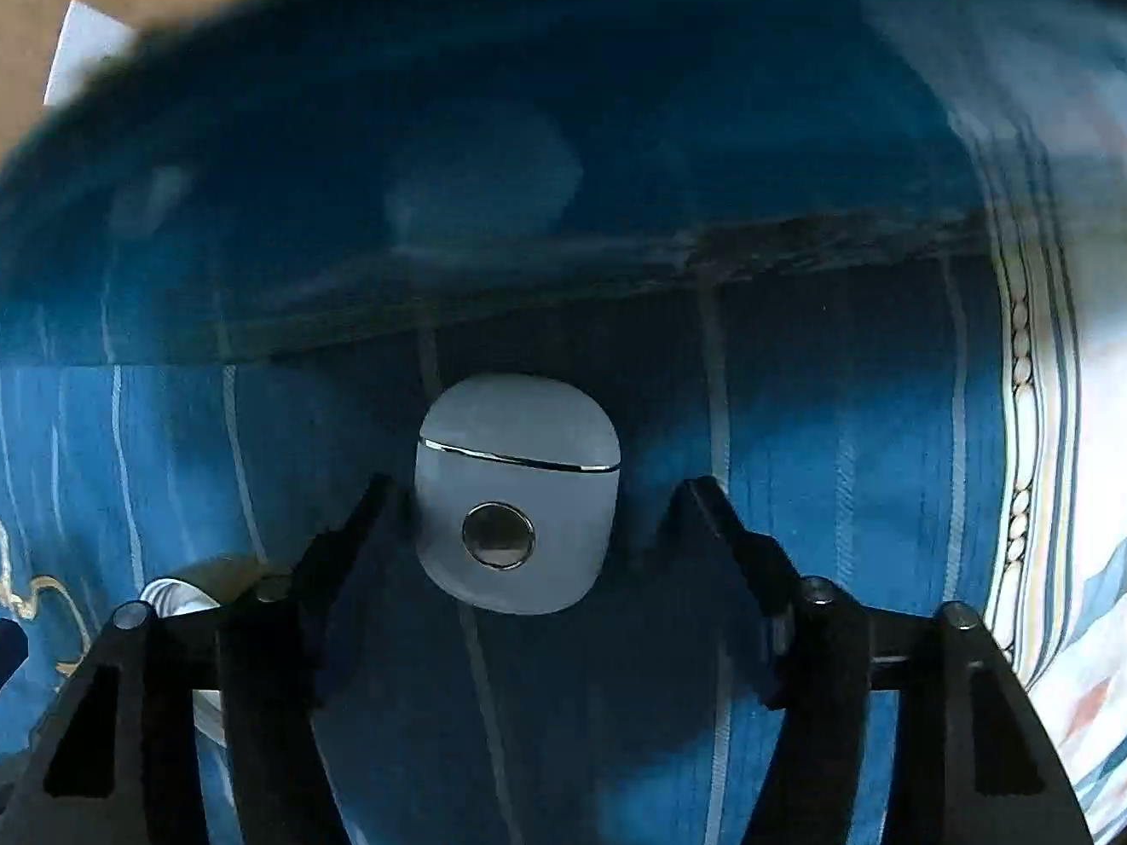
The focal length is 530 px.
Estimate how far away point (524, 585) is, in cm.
10.3
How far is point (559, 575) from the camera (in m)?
0.103
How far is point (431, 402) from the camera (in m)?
0.128
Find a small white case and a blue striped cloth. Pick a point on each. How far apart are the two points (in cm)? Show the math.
Small white case: at (518, 503), depth ≈ 10.3 cm
Blue striped cloth: at (846, 409), depth ≈ 11.3 cm
Offset across the image ≈ 8.0 cm
Depth offset = 11.3 − 10.3 = 1.0 cm
Total distance = √(offset across the image² + depth offset²) = √(8.0² + 1.0²) = 8.1 cm
